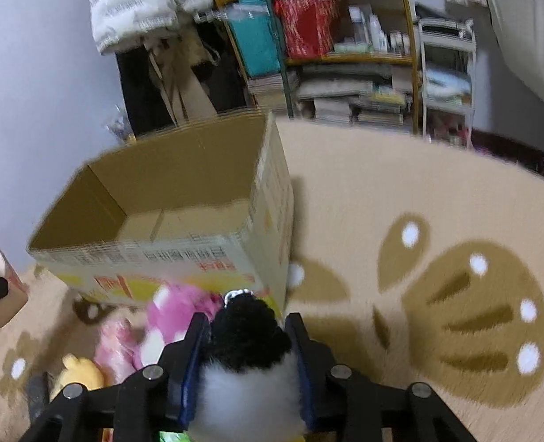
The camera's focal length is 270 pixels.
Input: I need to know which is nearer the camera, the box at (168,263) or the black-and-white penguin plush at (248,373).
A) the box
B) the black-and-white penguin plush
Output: B
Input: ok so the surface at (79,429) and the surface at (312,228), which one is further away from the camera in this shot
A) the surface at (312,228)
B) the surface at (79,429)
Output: A
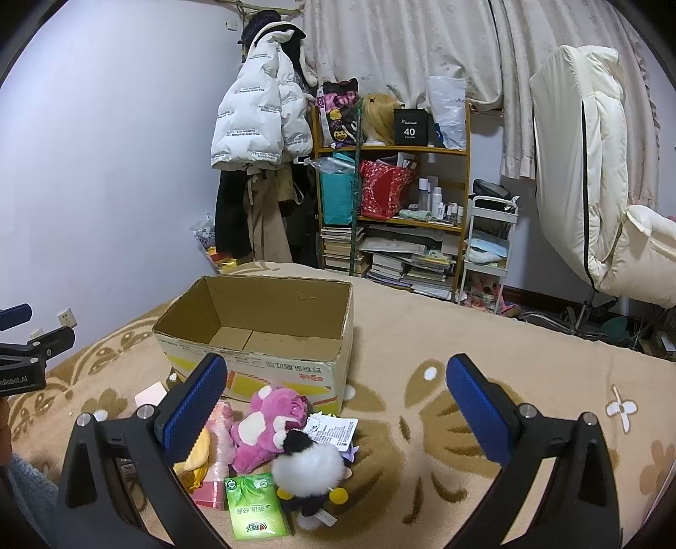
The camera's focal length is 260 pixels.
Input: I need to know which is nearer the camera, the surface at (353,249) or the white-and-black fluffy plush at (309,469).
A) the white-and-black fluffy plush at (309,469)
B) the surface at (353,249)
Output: A
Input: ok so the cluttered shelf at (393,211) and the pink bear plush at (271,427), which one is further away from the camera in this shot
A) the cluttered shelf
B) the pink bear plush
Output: A
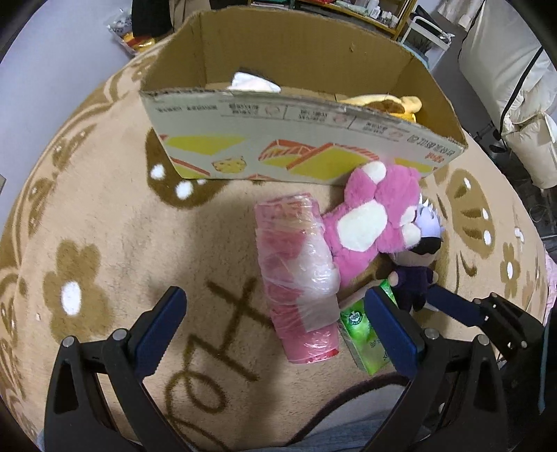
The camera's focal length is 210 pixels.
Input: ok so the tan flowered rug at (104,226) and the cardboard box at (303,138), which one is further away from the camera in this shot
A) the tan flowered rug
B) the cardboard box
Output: A
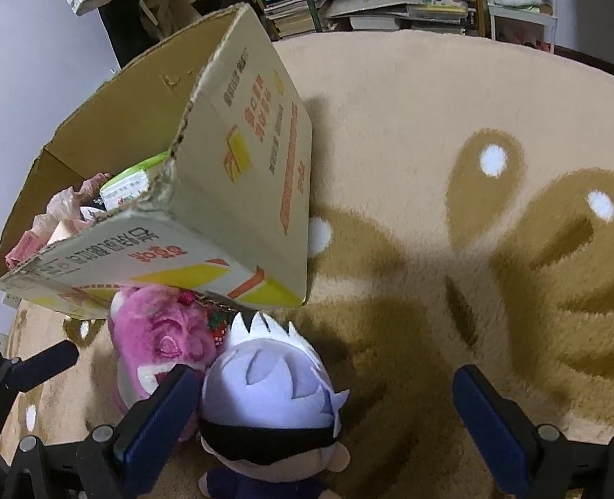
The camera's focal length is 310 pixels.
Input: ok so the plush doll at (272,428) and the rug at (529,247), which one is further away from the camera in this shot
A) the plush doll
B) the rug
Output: B
